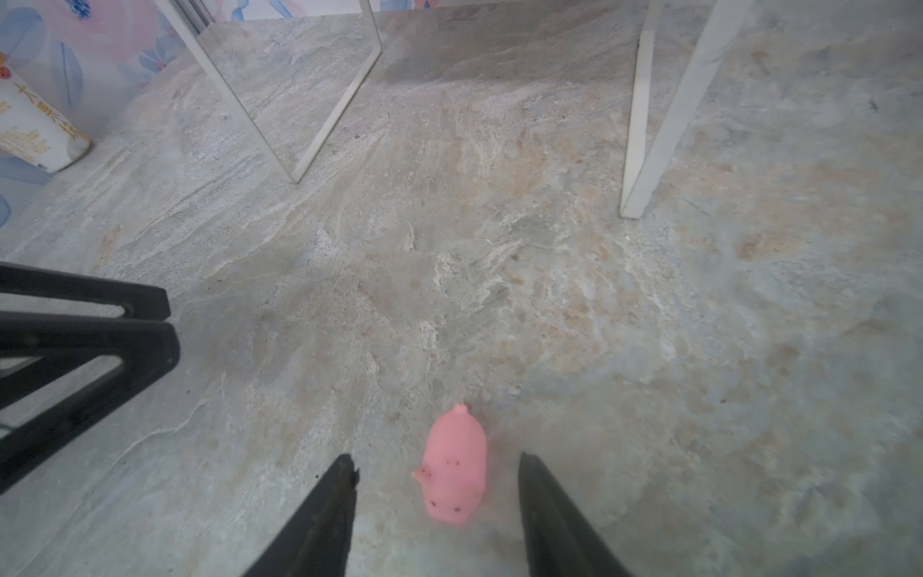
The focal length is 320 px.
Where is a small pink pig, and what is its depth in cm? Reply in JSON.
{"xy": [450, 475], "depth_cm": 14.9}
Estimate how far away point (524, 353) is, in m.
0.19
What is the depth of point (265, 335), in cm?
23.4
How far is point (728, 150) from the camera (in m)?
0.23
